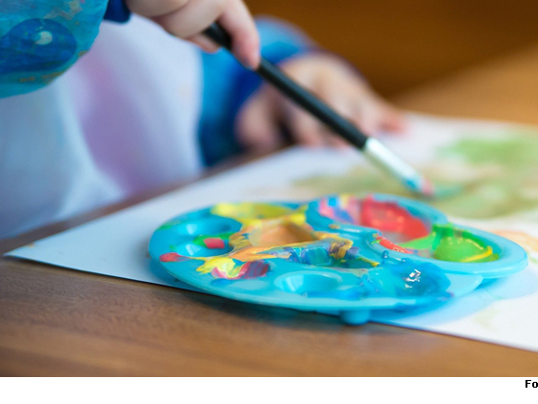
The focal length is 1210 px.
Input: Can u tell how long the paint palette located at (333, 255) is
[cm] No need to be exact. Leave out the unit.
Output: 15
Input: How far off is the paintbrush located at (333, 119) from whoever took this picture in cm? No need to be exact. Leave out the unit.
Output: 61
